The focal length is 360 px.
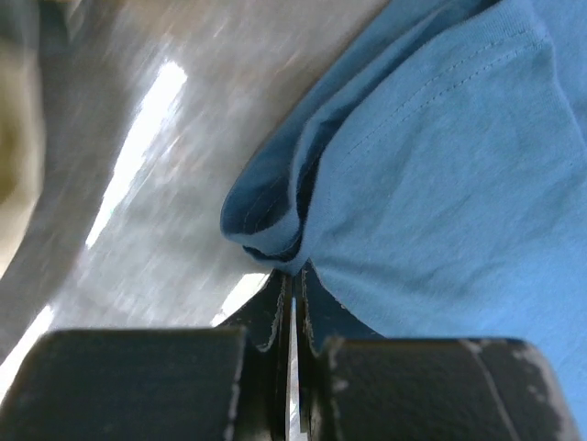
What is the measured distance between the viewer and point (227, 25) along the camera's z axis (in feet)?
0.38

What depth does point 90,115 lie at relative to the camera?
0.393 feet

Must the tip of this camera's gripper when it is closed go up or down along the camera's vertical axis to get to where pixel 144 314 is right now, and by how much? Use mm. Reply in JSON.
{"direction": "down", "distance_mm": 20}

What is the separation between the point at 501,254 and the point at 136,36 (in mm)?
166

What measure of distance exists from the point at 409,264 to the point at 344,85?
77 millimetres

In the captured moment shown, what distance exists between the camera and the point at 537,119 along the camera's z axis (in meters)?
0.14

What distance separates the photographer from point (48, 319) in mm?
144

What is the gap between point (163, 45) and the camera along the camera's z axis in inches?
4.56

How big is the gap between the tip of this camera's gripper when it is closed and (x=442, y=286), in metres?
0.07

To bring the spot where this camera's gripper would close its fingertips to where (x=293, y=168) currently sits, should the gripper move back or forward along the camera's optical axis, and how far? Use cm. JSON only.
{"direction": "back", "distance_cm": 2.2}

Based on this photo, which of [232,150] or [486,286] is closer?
[232,150]

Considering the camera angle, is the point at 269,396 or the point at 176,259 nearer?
the point at 269,396

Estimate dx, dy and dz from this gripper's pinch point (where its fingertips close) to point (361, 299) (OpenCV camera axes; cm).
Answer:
(2.8, 1.4, 0.3)

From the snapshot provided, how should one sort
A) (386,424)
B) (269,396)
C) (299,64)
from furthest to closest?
(299,64) → (269,396) → (386,424)

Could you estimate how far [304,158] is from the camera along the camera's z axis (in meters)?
0.13

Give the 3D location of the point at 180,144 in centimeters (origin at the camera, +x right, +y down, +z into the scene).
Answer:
(-4.2, -2.7, 12.8)

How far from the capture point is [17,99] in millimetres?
109

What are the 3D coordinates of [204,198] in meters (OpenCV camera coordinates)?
(-0.036, -0.009, 0.137)

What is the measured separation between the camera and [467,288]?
0.16m

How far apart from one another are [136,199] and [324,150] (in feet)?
0.23

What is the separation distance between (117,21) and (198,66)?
27 millimetres

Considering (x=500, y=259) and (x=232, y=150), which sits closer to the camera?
(x=232, y=150)

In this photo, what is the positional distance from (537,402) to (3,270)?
16.0 centimetres

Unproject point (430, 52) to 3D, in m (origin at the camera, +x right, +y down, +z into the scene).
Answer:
(0.046, -0.059, 0.126)

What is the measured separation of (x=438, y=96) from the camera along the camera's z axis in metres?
0.13

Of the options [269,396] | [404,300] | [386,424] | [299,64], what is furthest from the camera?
[404,300]
